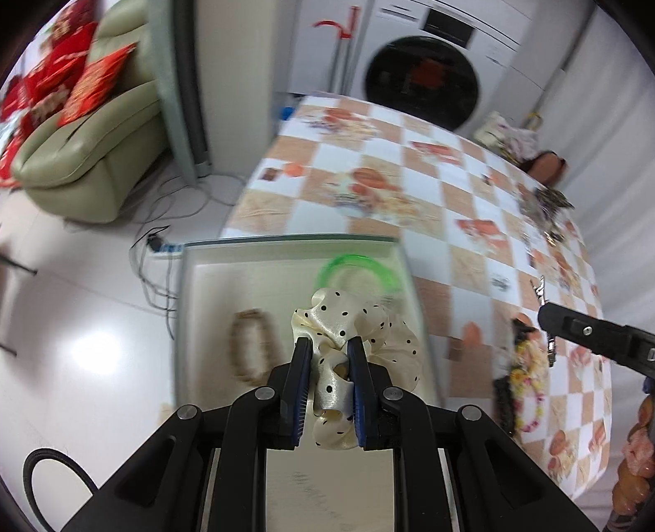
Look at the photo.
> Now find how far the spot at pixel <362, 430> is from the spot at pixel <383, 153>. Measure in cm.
39.5cm
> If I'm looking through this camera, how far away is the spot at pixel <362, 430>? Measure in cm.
It's about 6.7cm away.
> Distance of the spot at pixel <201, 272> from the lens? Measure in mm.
232mm.
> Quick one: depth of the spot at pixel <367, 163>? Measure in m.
The depth is 0.358m.
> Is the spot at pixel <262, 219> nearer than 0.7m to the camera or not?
Yes
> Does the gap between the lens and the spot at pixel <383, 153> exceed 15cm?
Yes
